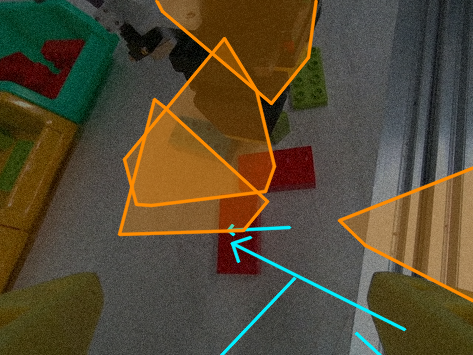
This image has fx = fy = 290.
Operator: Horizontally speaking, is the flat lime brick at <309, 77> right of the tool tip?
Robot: yep
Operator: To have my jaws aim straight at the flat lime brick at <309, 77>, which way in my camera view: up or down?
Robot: up
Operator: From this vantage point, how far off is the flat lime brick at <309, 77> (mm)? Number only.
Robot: 275
